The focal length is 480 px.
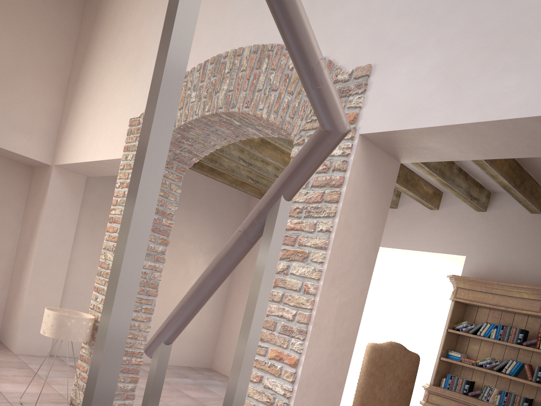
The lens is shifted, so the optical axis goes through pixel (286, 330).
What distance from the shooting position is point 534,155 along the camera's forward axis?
2101 millimetres

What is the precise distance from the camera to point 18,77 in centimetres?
515

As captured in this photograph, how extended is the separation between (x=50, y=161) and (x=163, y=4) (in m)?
2.40

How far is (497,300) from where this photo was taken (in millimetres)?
4412

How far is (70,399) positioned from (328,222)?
313 cm

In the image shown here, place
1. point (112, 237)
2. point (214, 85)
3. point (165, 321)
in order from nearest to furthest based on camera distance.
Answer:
point (165, 321) → point (214, 85) → point (112, 237)

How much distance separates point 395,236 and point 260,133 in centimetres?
261

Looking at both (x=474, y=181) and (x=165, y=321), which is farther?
(x=474, y=181)

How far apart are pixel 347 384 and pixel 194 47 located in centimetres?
691

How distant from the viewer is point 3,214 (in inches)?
233

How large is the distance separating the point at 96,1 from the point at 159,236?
3.06m

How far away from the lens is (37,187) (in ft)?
19.0

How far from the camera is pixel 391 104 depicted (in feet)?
7.31

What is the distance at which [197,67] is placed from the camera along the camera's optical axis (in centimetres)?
347

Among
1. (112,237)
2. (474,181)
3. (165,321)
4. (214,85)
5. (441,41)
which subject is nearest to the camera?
(165,321)

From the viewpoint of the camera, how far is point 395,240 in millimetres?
5573

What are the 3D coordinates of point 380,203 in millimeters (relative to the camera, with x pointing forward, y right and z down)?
(2569, 501, -682)

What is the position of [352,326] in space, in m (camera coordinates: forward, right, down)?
(2.63, 0.36, -0.03)

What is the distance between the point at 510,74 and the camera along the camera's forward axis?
1850mm

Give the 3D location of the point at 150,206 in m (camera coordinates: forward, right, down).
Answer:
(0.64, -0.18, -0.17)

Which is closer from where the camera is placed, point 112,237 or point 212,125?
point 212,125

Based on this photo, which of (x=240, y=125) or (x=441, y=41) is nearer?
(x=441, y=41)

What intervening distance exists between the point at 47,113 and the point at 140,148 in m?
5.83
